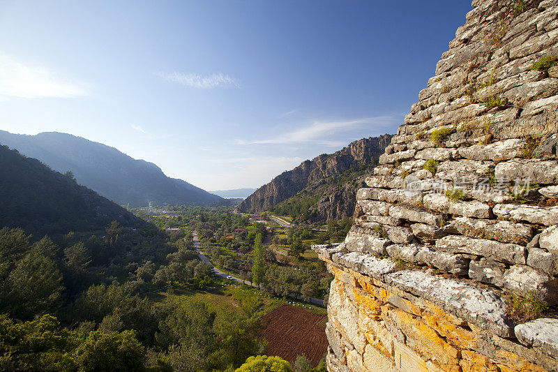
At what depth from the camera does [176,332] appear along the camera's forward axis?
59.6 ft

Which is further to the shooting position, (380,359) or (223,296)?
(223,296)

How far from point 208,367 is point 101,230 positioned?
193 feet

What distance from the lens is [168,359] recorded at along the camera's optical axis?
13.7m

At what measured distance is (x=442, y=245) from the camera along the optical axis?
2.88 m

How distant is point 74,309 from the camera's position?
68.1 feet

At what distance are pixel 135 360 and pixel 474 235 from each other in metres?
17.7

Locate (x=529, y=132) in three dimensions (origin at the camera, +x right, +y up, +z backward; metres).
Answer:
(3.41, 0.73, -2.76)

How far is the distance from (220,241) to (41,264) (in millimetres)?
44448

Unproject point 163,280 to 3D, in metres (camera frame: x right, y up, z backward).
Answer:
(-20.52, -16.87, -35.97)

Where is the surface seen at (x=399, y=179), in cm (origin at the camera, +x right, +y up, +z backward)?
(237, 12, -399)

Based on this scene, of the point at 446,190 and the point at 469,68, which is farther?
the point at 469,68

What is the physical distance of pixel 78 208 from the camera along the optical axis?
2306 inches

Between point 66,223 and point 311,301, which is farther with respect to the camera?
point 66,223

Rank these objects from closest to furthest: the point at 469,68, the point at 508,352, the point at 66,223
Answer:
the point at 508,352
the point at 469,68
the point at 66,223

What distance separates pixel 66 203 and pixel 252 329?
69.1 meters

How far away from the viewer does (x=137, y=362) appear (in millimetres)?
12172

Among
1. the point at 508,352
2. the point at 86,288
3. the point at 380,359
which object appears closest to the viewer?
the point at 508,352

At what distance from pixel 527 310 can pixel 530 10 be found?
475cm

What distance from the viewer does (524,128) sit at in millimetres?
2801

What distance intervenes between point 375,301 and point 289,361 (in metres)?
22.8

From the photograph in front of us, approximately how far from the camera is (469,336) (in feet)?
7.11

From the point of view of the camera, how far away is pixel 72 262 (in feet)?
100
